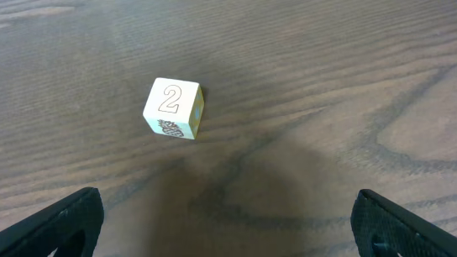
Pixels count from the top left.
side-to-side offset of the block @ (175, 102) from fingertips
(Unit: m) Left by 0.031 metres
how far is the block @ (175, 102) in front of gripper along the direction its pointing
(Unit: m) 0.086 metres
